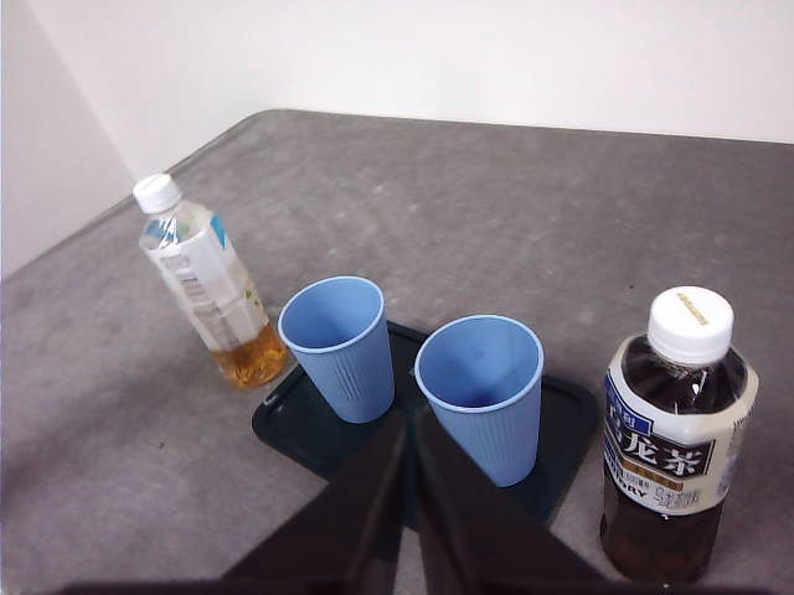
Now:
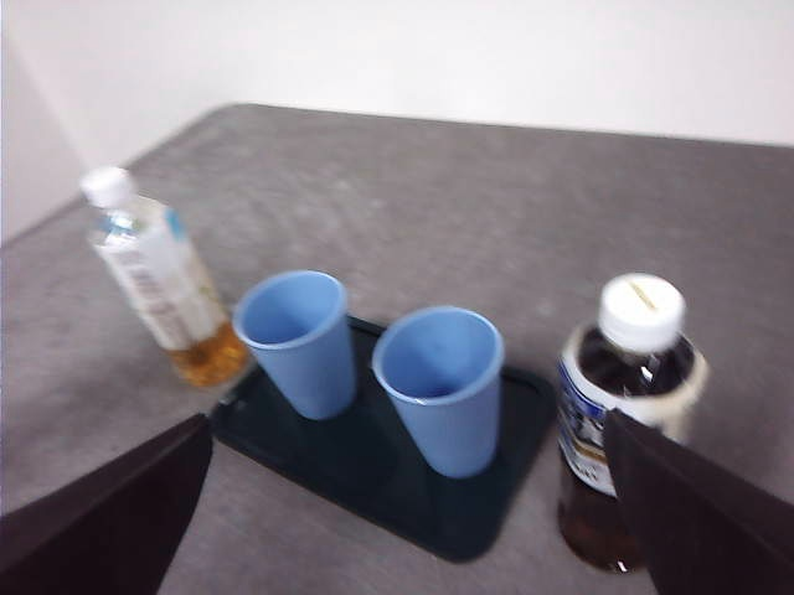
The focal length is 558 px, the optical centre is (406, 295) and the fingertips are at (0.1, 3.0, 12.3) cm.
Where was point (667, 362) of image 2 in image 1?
[717, 376]
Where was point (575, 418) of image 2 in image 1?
[621, 432]
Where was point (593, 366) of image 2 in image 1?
[641, 379]
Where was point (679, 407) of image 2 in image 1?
[729, 423]
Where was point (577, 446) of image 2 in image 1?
[623, 460]
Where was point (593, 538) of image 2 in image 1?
[637, 556]
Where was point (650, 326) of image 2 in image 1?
[700, 340]
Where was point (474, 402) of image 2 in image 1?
[516, 411]
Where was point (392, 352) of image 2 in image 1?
[433, 360]
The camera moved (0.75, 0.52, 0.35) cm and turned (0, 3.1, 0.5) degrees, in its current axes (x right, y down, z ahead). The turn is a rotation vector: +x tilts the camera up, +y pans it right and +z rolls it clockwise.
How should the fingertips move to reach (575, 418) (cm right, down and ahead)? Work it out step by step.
Same point in image 1: (621, 432)
Lens distortion: small
Corrected for the turn = (621, 432) rotated by (0, -3.1, -0.5) degrees = (588, 428)
Disparity in x = 588 − 575 = 13 px
Pixels from centre = 588 − 406 = 182 px
Depth = (focal length × move right − pixels from centre × move ahead) ÷ disparity = (558 × 0.75 − 182 × 0.35) ÷ 13 = (418.5 − 63.7) ÷ 13 = 354.8 ÷ 13 = 27.3 cm
Right of the camera = (x − centre x) × depth ÷ focal length = (575 − 406) × 27.3 ÷ 558 = 8.3 cm
Down from the camera = (y − centre y) × depth ÷ focal length = (418 − 295) × 27.3 ÷ 558 = 6.0 cm
From the fingertips = (right, down, depth) − fingertips = (8.3, 6.0, 27.3) − (0.1, 3.0, 12.3) = (8.2, 3.0, 15.0) cm
Would closing now pinch that exact spot? no
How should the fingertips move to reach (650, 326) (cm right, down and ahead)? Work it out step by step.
Same point in image 1: (700, 340)
Lens distortion: small, but the shift is too small to rely on once the turn is undone
Depth by eye ≈ 24.0 cm
Right of the camera = (x − centre x) × depth ÷ focal length = (650 − 406) × 24.0 ÷ 558 = 10.5 cm
Down from the camera = (y − centre y) × depth ÷ focal length = (326 − 295) × 24.0 ÷ 558 = 1.3 cm
From the fingertips = (right, down, depth) − fingertips = (10.5, 1.3, 24.0) − (0.1, 3.0, 12.3) = (10.4, -1.7, 11.7) cm
Would closing now pinch that exact spot? no
